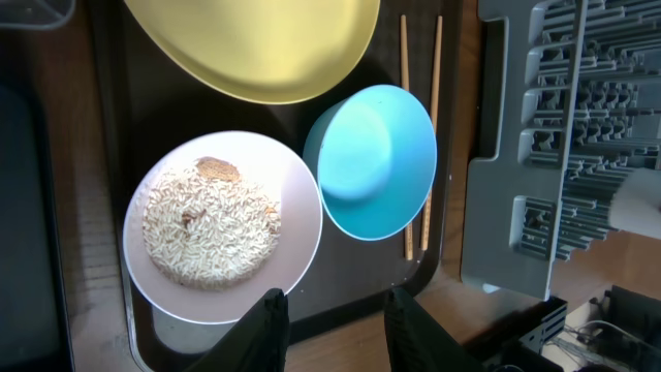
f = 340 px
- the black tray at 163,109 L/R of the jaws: left
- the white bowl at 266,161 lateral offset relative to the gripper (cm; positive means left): +4.6
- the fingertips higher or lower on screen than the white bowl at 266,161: lower
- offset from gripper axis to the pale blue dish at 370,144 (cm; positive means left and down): (-3.4, +2.7)
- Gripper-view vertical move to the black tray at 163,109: up
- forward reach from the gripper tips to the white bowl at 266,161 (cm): 14.9
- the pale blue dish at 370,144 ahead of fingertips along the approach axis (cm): 21.9
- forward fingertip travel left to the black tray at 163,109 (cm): 14.0
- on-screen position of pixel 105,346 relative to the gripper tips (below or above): below
